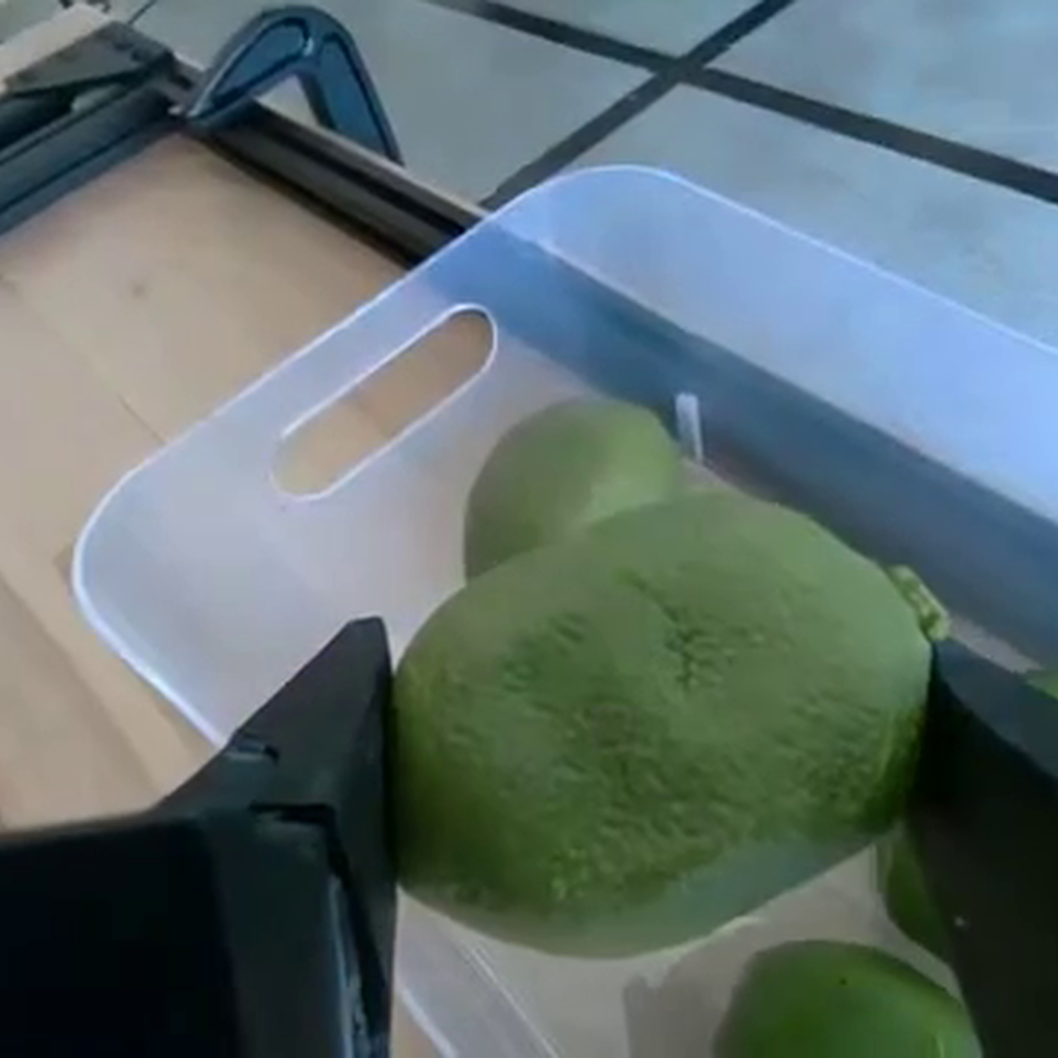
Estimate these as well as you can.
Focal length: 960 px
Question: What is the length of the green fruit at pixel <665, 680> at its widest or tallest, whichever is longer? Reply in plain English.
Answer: Taking its longest dimension, the green fruit at pixel <665, 680> measures about 5.5 centimeters.

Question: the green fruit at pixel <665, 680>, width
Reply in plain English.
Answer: For the green fruit at pixel <665, 680>, the width is 3.9 centimeters.

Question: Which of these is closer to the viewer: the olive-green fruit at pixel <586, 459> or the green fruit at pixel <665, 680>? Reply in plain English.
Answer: Between the olive-green fruit at pixel <586, 459> and the green fruit at pixel <665, 680>, the one closer to the camera is the green fruit.

